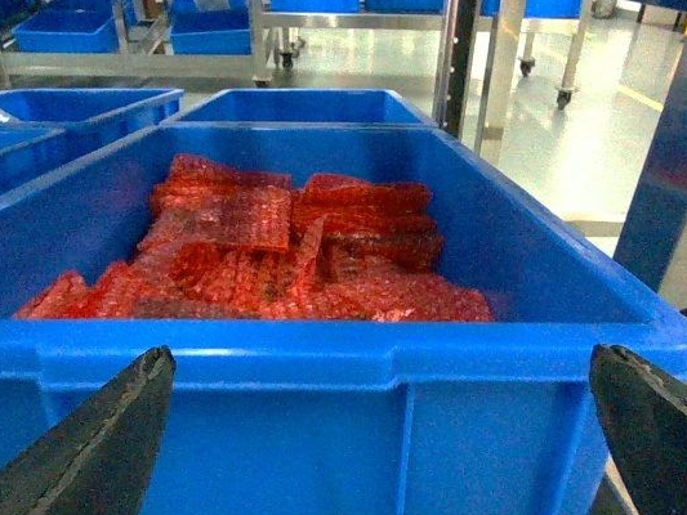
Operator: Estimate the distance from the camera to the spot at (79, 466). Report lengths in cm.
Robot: 6.9 cm
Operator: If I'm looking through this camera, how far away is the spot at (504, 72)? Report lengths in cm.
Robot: 85.3 cm
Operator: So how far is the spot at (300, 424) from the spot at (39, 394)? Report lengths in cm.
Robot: 10.2 cm
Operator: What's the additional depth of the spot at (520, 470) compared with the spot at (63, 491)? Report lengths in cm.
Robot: 15.4 cm
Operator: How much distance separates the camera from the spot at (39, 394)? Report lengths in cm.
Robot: 19.8 cm
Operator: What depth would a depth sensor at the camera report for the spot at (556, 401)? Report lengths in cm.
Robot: 20.3 cm
